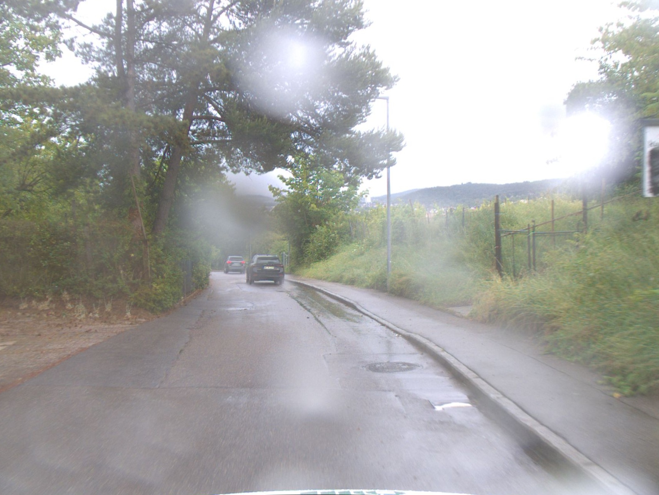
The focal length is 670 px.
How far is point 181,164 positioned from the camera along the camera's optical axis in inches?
720

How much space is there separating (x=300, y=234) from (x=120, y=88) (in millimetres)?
30837

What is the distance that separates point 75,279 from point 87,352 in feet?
18.7

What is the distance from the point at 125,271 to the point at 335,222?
28647mm

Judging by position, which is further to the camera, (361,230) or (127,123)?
(361,230)

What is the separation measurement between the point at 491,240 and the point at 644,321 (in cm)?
1181

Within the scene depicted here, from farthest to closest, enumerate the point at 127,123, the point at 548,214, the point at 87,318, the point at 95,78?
the point at 548,214 → the point at 95,78 → the point at 87,318 → the point at 127,123

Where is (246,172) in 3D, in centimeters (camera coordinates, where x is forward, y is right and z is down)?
(2062, -258, -221)

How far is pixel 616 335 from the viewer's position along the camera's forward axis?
7121mm

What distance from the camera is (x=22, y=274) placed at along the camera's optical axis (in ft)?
48.0

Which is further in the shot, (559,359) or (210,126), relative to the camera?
(210,126)

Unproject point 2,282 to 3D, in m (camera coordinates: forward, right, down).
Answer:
(14.58, -7.22, 0.73)

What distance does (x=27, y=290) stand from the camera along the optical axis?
48.1 ft

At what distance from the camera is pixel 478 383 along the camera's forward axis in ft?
23.3

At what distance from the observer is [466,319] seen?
13.4 m

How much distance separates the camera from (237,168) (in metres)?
21.4

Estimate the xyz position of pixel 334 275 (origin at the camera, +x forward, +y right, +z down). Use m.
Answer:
(32.68, 0.23, 1.30)

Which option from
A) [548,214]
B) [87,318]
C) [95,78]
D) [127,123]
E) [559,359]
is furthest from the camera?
[548,214]

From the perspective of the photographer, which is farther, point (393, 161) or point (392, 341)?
point (393, 161)

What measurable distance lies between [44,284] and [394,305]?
28.3 ft

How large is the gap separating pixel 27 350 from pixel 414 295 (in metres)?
11.3

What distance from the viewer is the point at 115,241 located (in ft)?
49.6

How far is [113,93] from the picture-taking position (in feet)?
51.6
